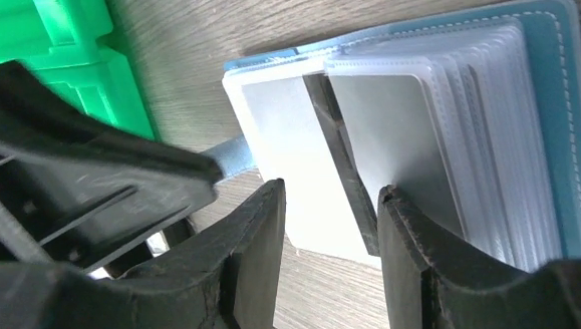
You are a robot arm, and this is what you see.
point (275, 85) depth (from camera): 17.1 cm
point (425, 110) depth (from camera): 10.9 cm
point (368, 44) depth (from camera): 14.2 cm
point (369, 53) depth (from camera): 12.8 cm
point (189, 130) depth (from camera): 32.8 cm
